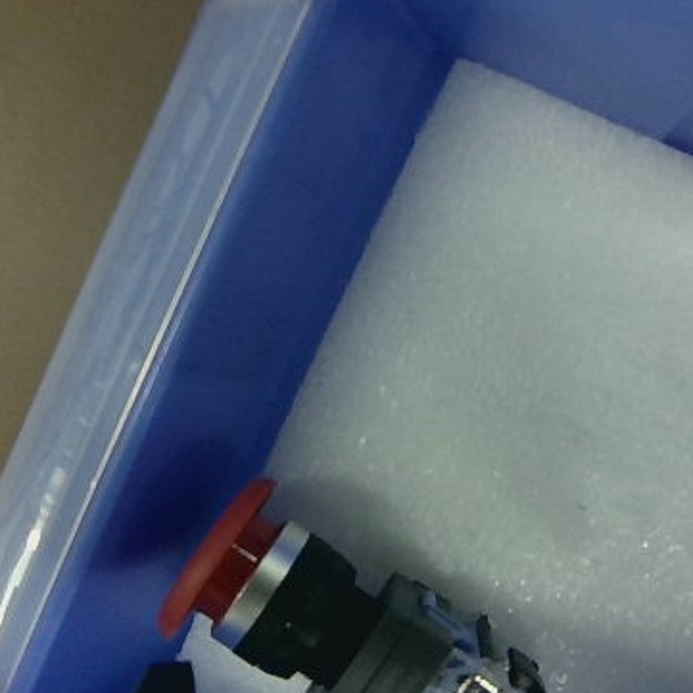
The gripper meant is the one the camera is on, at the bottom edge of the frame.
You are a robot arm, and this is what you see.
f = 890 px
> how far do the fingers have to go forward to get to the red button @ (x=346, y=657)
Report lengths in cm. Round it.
2 centimetres.
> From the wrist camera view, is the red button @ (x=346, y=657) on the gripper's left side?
Yes.
